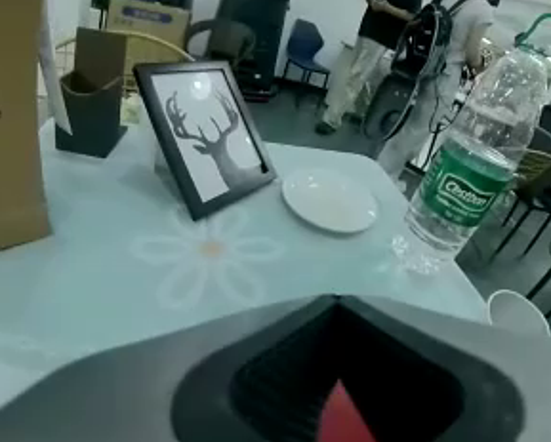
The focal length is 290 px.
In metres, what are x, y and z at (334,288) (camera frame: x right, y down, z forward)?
(0.063, 0.076, 0.318)

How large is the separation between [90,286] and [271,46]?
2340 mm

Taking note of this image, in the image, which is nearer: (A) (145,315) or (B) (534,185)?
(A) (145,315)

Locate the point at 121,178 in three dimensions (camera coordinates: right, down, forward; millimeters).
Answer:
(-204, -49, 368)

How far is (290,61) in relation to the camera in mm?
2511

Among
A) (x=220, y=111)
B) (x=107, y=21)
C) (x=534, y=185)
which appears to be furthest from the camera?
(x=107, y=21)

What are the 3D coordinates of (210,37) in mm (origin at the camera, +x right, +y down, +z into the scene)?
(-550, -1368, 1922)

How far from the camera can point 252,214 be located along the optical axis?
0.378 metres

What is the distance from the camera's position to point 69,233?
0.287m

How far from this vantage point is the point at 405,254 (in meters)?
0.355

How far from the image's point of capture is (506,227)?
1.832m

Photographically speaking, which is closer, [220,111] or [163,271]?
[163,271]

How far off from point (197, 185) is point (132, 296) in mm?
144

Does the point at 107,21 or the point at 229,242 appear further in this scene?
the point at 107,21

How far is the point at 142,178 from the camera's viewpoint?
0.379m

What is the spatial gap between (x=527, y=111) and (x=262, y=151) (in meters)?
0.350

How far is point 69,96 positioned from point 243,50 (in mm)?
1825

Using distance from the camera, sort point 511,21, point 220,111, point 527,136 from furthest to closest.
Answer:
1. point 511,21
2. point 220,111
3. point 527,136

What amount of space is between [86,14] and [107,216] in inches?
95.92

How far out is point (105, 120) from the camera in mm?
366

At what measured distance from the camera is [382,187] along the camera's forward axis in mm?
496

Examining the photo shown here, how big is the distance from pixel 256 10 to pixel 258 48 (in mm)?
306

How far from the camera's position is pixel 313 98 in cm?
290.6
